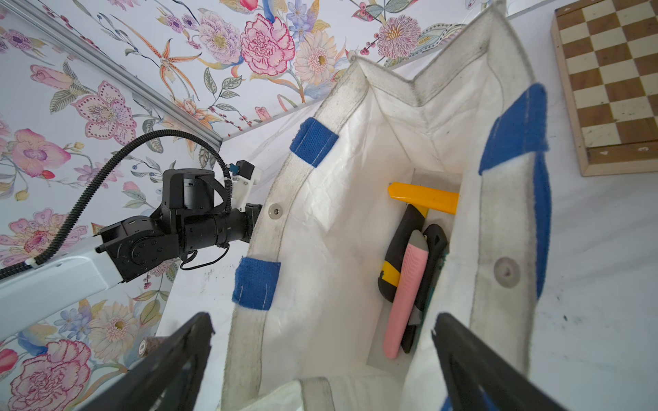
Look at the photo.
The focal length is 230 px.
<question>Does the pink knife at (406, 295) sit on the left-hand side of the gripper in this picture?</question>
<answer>No.</answer>
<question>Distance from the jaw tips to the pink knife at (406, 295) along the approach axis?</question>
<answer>0.154 m.</answer>
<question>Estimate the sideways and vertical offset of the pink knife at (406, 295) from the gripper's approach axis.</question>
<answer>Right: 0.109 m; down: 0.153 m.</answer>
